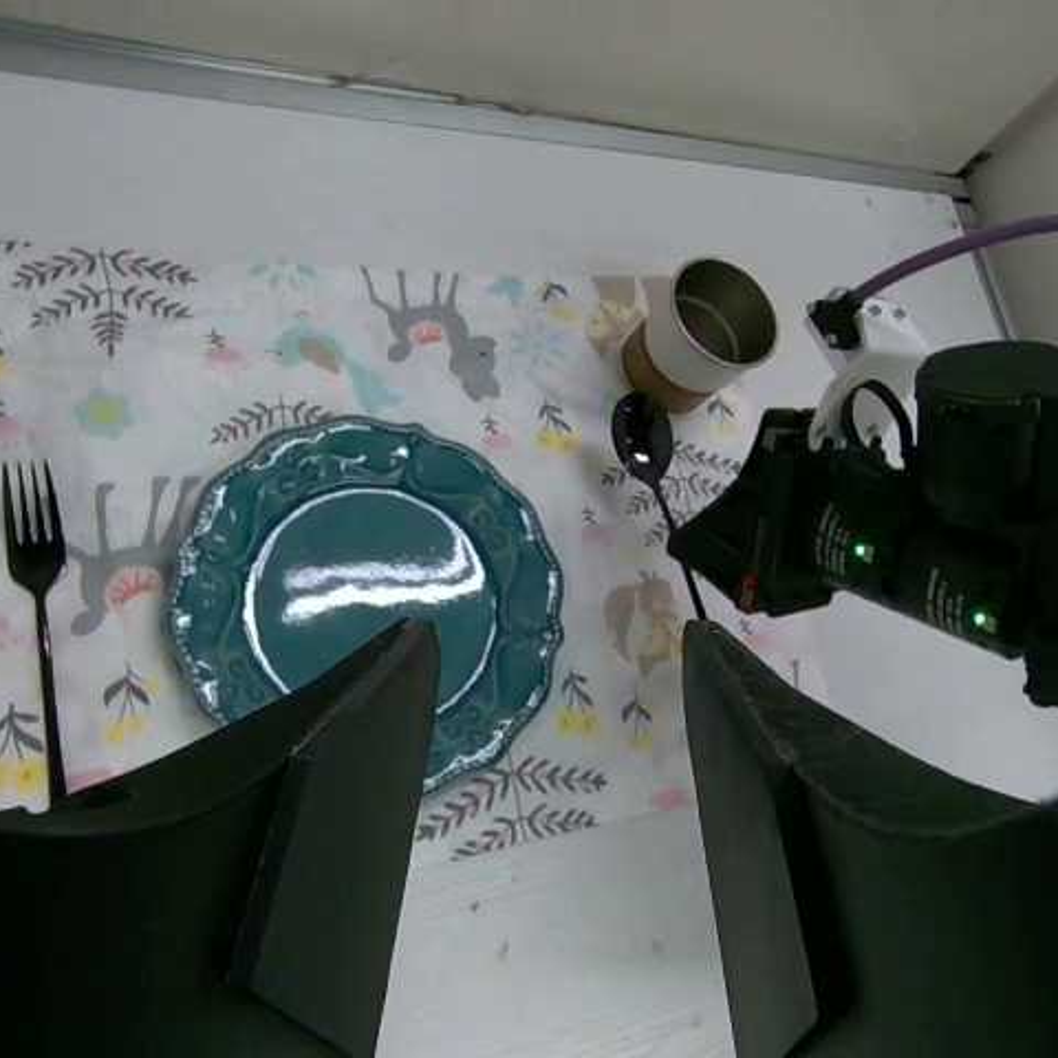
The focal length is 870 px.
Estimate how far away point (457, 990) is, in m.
0.428
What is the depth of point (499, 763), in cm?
46.8
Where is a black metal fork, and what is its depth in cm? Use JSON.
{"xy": [36, 545], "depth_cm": 40.5}
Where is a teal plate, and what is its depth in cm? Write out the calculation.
Location: (353, 527)
Edges: (190, 532), (555, 652)
Size in pixels = √((555 − 190)² + (652 − 532)²) = 384 px
Physical size ≈ 19.9 cm
Distance = focal length × physical size / size in pixels = 870 × 19.9 / 384 = 45.1 cm
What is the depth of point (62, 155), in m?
0.471
